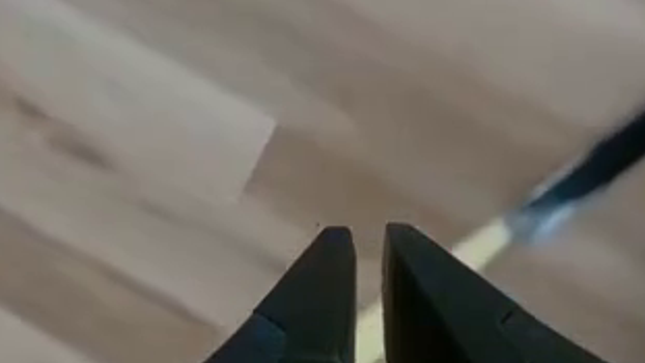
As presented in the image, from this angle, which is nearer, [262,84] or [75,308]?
[262,84]

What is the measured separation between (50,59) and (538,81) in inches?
7.71

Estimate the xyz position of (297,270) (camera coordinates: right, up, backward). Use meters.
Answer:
(-0.003, -0.011, -0.085)

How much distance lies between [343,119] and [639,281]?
4.86 inches

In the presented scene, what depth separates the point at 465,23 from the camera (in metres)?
0.248

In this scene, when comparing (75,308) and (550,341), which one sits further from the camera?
(75,308)

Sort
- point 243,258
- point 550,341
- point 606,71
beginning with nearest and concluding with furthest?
point 550,341
point 606,71
point 243,258

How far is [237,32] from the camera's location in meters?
0.262

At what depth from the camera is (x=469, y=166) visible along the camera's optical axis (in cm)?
25.4

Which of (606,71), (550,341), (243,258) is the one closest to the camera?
(550,341)

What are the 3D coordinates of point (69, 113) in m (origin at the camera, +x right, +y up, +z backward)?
(-0.106, 0.029, -0.277)

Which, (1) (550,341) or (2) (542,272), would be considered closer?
(1) (550,341)

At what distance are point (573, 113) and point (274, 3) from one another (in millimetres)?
119

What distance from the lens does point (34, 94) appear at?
278mm

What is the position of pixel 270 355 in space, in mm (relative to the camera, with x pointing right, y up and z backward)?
(-5, -16, -65)

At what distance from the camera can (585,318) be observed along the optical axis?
0.836 feet

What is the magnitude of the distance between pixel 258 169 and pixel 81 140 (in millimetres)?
77

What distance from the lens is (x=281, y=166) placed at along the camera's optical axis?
266 millimetres

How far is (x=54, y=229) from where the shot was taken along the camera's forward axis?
0.284 meters

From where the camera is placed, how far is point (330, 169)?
0.263m

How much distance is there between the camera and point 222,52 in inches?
10.37

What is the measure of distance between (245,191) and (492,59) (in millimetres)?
108

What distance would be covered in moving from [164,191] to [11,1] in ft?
0.344
